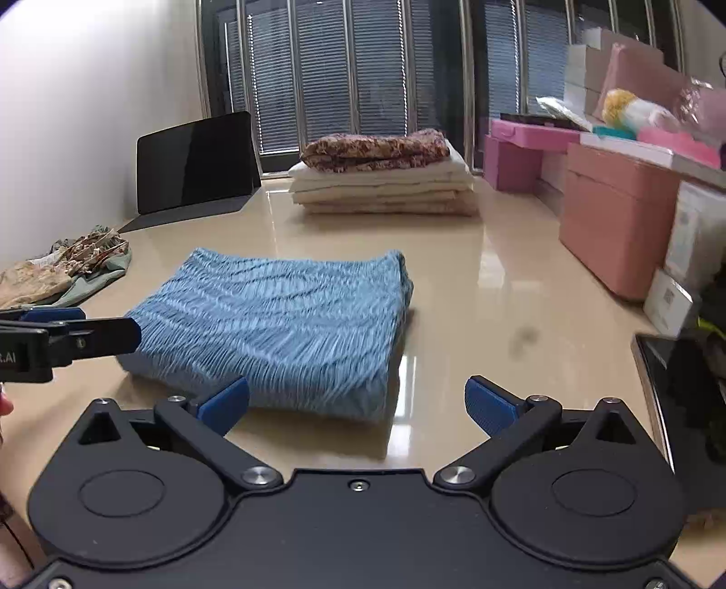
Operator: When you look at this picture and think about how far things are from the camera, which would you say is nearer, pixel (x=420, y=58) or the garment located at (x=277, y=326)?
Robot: The garment located at (x=277, y=326), it seems.
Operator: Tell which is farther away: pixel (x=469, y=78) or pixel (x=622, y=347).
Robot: pixel (x=469, y=78)
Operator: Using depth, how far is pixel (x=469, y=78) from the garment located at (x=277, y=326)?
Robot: About 70.8 cm.
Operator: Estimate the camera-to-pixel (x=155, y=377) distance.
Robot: It's 19.0 cm away.
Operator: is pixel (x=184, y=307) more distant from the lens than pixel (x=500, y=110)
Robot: nope
